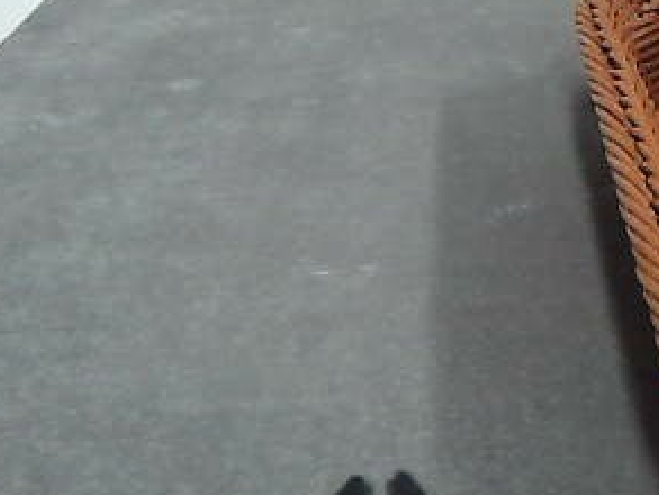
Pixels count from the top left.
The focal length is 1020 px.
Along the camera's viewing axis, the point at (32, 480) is 30.4 centimetres out.
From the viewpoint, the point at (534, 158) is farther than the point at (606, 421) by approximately 13.6 centimetres.
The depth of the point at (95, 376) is 34.1 centimetres.
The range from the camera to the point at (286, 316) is 35.6 centimetres.
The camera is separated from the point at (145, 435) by 31.4 centimetres.
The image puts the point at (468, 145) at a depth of 44.8 centimetres.
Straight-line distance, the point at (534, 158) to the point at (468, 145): 3.3 centimetres.
